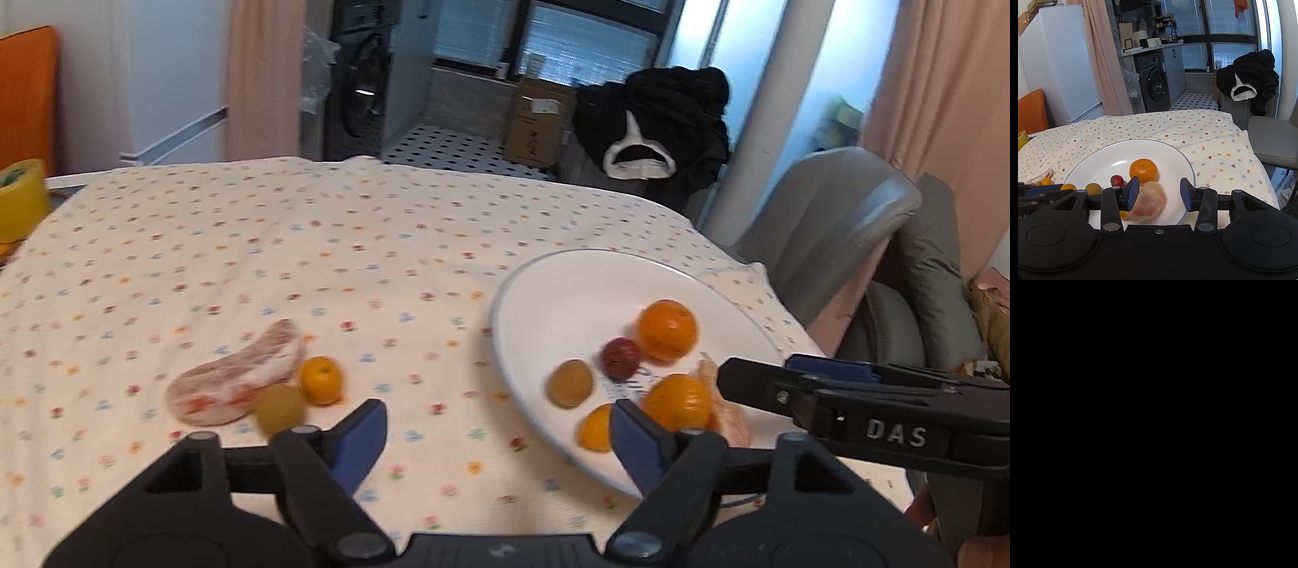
For this image, determine the depth of the point at (1199, 31). (Unit: centimeters) about 208.8 cm
For this image, determine the depth of the peeled pomelo segment @ (1151, 201). (Unit: centimeters) about 19.1 cm
For this image, determine the depth of the point at (1179, 202). (Unit: centimeters) about 18.9 cm
For this image, determine the depth of the point at (1104, 125). (Unit: centimeters) about 45.3 cm
